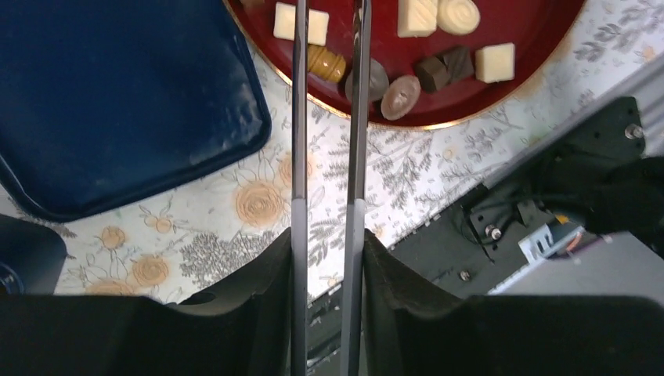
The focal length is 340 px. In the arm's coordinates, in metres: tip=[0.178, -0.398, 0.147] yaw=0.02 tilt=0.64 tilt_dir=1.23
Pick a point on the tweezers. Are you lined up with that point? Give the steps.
Tweezers: pixel (355, 209)
Going straight down, the gripper lands at: (288, 169)
Offset right in the image: about 0.002 m
Offset up in the image: about 0.020 m (as if seen from straight overhead; perspective puts the point's pixel below the landing spot)
Image right, in the arm's axes = (cos(yaw), sin(yaw)) = (cos(0.02), sin(0.02)) = (1.000, 0.020)
Image up, in the arm's axes = (-sin(yaw), cos(yaw)) = (-0.020, 1.000)
Move = offset right * image right + offset up * image up = 0.002 * (1.000, 0.020) + 0.020 * (-0.020, 1.000) = (0.002, 0.020) m
New position = tip + move = (0.178, -0.398) + (0.002, 0.020) = (0.180, -0.378) m
Length of the move = sqrt(0.002^2 + 0.020^2) = 0.02010 m
Lined up (within 0.02 m)? 0.02010 >= 0.02, so no
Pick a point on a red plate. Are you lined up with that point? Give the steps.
Red plate: pixel (526, 23)
Going straight down, the gripper lands at: (288, 169)
Offset right in the image: about 0.203 m
Offset up in the image: about 0.119 m
Image right, in the arm's axes = (cos(yaw), sin(yaw)) = (cos(0.02), sin(0.02)) = (1.000, 0.020)
Image up, in the arm's axes = (-sin(yaw), cos(yaw)) = (-0.020, 1.000)
Move = offset right * image right + offset up * image up = 0.203 * (1.000, 0.020) + 0.119 * (-0.020, 1.000) = (0.201, 0.123) m
New position = tip + move = (0.178, -0.398) + (0.201, 0.123) = (0.379, -0.275) m
Length of the move = sqrt(0.201^2 + 0.123^2) = 0.236 m
Lined up (within 0.02 m)? 0.236 >= 0.02, so no
